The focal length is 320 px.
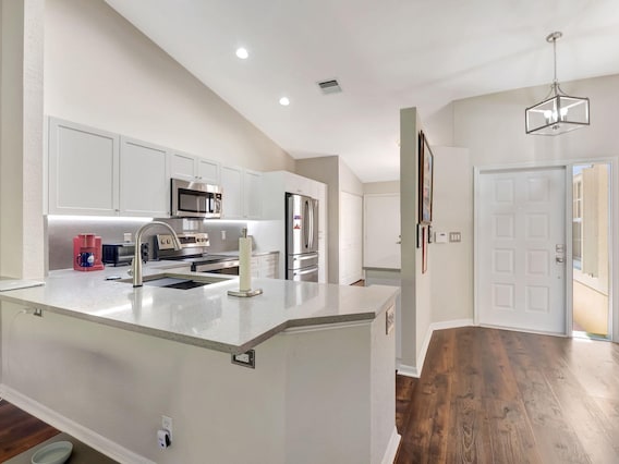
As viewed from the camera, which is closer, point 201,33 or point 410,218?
point 410,218

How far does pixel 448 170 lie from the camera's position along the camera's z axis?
4076mm

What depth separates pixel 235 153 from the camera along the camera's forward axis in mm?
4883

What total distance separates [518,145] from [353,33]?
7.93ft

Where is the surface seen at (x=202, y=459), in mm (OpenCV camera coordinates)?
(-483, 1021, 1440)

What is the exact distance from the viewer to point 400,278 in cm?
285

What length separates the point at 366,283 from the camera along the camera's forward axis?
9.98ft

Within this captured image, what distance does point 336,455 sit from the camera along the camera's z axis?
4.44 feet

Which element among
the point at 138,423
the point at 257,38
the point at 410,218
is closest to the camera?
the point at 138,423

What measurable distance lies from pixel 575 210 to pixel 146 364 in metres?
4.78

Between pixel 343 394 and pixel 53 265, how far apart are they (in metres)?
2.78

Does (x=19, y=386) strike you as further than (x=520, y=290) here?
No

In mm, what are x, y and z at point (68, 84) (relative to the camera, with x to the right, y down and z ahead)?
(-2136, -1305, 2827)

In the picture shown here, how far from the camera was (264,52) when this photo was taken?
3544mm

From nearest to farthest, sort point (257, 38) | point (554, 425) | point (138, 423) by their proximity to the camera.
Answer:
point (138, 423) < point (554, 425) < point (257, 38)

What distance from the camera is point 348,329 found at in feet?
4.49

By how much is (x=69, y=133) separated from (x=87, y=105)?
25.1 inches

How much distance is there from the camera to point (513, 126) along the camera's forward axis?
155 inches

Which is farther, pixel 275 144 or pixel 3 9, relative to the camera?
pixel 275 144

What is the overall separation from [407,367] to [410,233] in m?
1.14

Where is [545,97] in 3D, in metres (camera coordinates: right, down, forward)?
(2.77, -1.58, 3.79)

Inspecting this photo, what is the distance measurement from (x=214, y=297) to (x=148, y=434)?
30.1 inches

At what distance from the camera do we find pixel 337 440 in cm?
135
